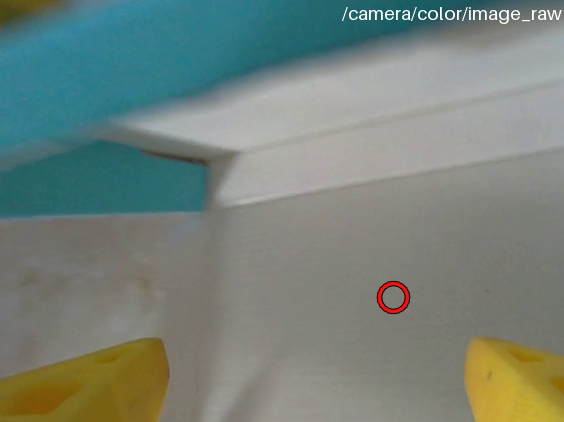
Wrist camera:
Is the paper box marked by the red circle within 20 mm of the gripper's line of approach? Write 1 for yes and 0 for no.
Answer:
0
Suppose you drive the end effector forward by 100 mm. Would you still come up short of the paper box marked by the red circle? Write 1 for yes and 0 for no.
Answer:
0
